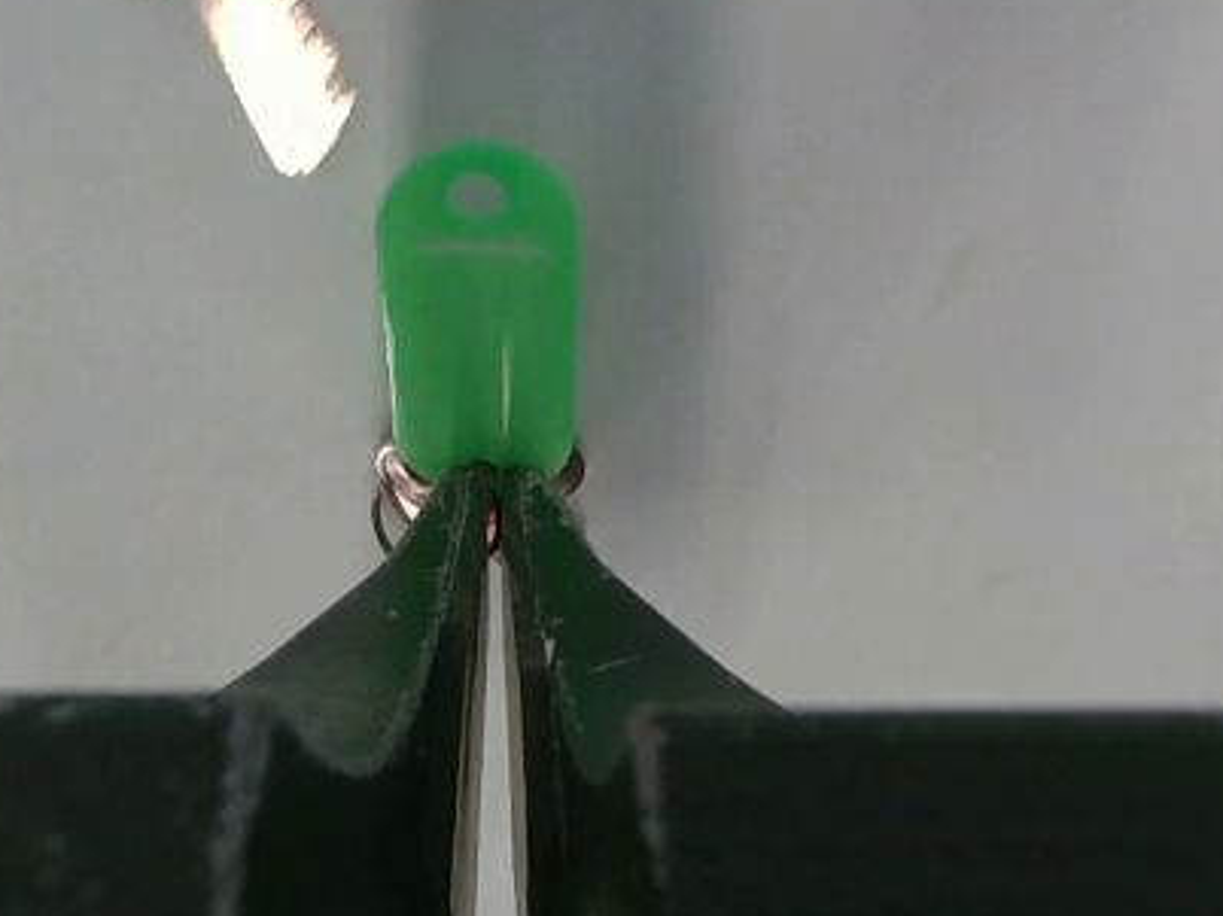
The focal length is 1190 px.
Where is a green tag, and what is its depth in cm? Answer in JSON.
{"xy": [479, 223], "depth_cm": 13.1}
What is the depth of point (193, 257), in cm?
14.4
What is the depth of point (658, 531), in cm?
15.6
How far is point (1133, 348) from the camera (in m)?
0.139
